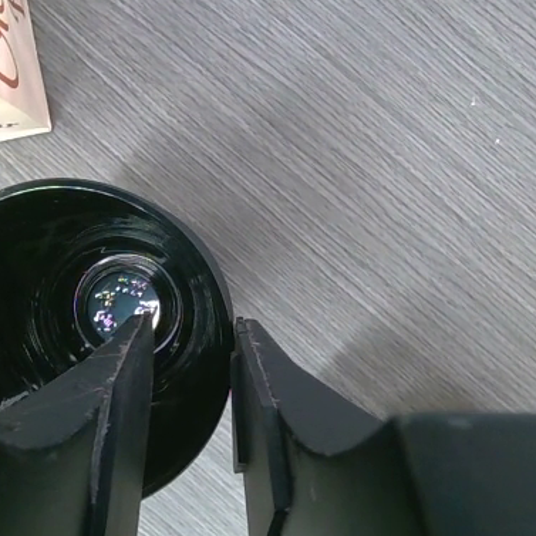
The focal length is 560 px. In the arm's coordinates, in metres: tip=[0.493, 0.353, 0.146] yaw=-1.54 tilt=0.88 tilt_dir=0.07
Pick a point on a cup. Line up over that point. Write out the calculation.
Cup: pixel (30, 307)
Going straight down, the gripper lands at: (209, 303)
Offset right in the image ≈ -0.059 m
Offset up in the image ≈ 0.003 m
Image right, in the arm's axes = (cos(yaw), sin(yaw)) = (cos(-1.54), sin(-1.54)) = (0.031, -1.000)
Image up, in the arm's axes = (-sin(yaw), cos(yaw)) = (1.000, 0.031)
Move = offset right * image right + offset up * image up = -0.059 * (0.031, -1.000) + 0.003 * (1.000, 0.031) = (0.001, 0.059) m
Target = tip + move = (0.493, 0.353) + (0.001, 0.059) = (0.494, 0.412) m
Distance to move = sqrt(0.001^2 + 0.059^2) = 0.059 m
Lined up already (within 0.02 m)? 0.059 >= 0.02, so no
